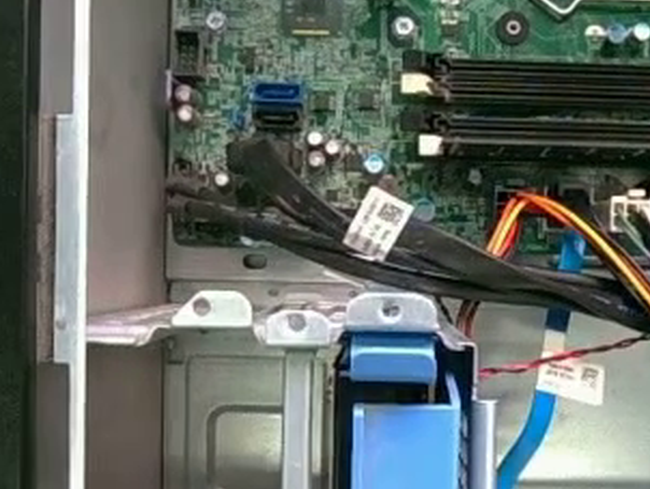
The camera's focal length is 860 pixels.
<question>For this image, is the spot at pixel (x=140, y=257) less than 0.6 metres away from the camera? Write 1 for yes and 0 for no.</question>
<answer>1</answer>
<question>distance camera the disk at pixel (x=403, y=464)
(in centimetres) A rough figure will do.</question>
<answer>Approx. 16 centimetres</answer>
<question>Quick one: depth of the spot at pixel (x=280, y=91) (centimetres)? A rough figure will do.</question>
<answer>Approx. 30 centimetres</answer>
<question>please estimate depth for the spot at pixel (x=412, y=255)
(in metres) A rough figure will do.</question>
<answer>Approx. 0.24 metres</answer>
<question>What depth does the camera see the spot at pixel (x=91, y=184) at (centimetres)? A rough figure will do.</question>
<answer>Approx. 23 centimetres</answer>
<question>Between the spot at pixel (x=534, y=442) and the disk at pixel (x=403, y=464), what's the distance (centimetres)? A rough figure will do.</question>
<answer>Approx. 11 centimetres</answer>
